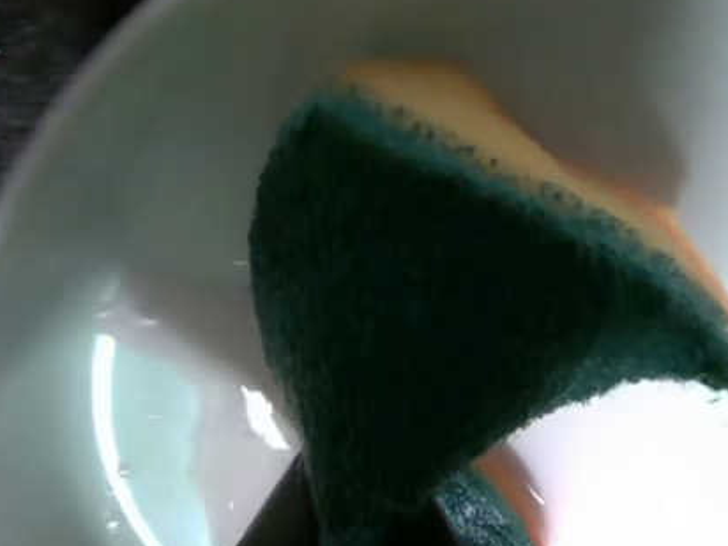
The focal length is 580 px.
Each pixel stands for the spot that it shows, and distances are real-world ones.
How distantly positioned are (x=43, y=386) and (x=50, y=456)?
0.045ft

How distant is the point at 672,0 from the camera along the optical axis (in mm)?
76

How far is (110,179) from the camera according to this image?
8.1 cm

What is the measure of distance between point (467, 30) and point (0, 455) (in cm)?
9.8

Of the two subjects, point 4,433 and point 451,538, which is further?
point 4,433

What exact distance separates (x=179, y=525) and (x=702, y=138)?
0.368 feet

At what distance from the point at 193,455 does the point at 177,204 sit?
0.05 m

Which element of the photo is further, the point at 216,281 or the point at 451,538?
the point at 216,281

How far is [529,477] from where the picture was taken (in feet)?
0.37

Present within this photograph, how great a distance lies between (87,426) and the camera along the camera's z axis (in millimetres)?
96

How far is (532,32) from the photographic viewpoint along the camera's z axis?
3.04 inches

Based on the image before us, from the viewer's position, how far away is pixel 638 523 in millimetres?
121

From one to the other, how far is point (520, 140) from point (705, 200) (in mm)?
32

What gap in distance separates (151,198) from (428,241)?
0.138ft

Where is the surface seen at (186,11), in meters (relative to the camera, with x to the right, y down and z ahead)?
(-0.022, -0.032, 0.071)

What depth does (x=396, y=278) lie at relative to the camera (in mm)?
69

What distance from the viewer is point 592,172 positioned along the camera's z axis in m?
0.09

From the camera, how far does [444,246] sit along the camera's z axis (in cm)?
7.0

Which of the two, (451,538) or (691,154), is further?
(691,154)

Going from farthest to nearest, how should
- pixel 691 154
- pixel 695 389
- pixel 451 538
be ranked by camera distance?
pixel 695 389, pixel 691 154, pixel 451 538

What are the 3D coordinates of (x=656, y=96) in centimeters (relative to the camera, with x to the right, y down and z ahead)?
(4.1, -2.5, 8.2)

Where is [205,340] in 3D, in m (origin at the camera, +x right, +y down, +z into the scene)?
(-0.026, 0.011, 0.093)

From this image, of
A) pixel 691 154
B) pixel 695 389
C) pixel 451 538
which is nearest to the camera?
pixel 451 538
